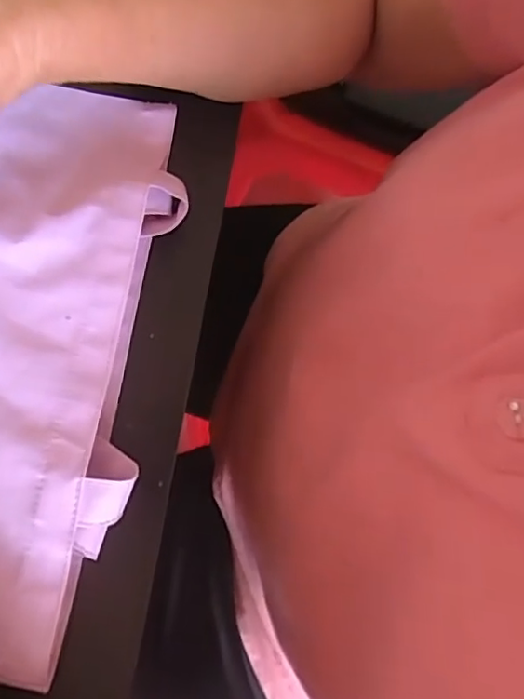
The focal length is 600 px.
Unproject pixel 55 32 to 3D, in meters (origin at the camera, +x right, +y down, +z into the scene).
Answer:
(-0.079, -0.121, 0.200)

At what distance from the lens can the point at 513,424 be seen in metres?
0.22

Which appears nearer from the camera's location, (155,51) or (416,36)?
(155,51)

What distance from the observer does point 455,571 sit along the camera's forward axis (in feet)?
0.75

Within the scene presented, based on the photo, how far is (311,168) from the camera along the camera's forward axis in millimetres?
662

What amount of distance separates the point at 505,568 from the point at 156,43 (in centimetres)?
22.7

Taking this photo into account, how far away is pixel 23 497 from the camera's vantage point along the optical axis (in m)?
0.23

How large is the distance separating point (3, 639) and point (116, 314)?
4.93 inches

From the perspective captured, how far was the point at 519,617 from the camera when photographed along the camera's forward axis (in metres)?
0.21

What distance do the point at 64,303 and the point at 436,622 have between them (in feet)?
0.58

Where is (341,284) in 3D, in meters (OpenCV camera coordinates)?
(0.035, -0.034, 0.293)

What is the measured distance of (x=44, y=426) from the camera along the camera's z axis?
241 mm

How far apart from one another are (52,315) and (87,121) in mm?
108

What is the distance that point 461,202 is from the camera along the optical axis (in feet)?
0.77

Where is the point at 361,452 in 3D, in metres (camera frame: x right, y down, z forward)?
(0.037, 0.037, 0.267)

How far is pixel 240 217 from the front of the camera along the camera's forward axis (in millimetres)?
536

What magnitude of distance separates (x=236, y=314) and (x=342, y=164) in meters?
0.23

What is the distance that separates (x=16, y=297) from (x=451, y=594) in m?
0.20

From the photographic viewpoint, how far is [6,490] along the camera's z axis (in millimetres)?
234
